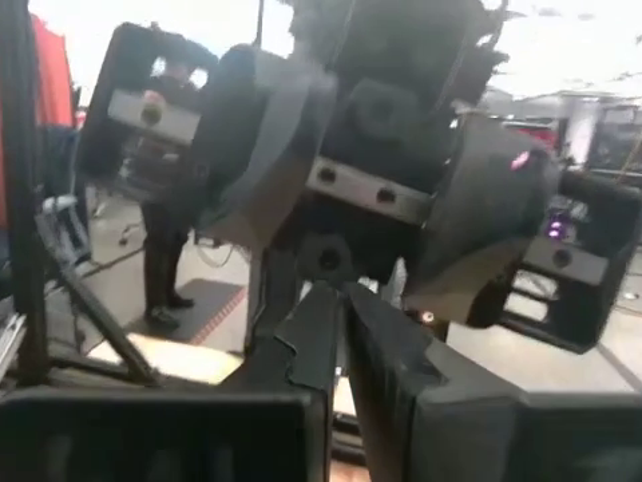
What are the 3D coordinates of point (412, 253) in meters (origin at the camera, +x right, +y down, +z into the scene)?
(0.031, 0.004, 0.151)

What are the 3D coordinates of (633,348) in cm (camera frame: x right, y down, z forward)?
(227.3, 78.5, 328.5)

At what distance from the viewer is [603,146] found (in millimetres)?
4205

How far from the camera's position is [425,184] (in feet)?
0.50

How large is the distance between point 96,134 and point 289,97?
0.06 metres

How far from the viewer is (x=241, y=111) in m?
0.14

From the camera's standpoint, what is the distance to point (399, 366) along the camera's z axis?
7.0 centimetres

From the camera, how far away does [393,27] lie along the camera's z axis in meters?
0.14

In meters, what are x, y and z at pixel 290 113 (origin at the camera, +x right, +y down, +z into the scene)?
(-0.009, -0.039, 0.130)

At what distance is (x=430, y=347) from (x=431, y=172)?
0.09m

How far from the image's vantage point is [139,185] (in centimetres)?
14.5

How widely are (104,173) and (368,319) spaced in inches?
4.14

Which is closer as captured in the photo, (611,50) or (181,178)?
(181,178)

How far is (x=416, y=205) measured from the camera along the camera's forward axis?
5.89 inches

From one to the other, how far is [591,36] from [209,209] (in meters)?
4.93

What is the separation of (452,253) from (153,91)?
0.362ft

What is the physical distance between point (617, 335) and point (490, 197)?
4.16 m

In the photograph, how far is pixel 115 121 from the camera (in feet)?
0.45

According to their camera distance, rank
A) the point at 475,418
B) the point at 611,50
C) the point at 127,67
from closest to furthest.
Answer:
the point at 475,418
the point at 127,67
the point at 611,50

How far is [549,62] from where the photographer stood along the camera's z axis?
4054mm

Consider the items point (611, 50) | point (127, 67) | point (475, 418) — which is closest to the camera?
point (475, 418)

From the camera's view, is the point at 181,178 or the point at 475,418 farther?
the point at 181,178

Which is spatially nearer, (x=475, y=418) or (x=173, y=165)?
(x=475, y=418)
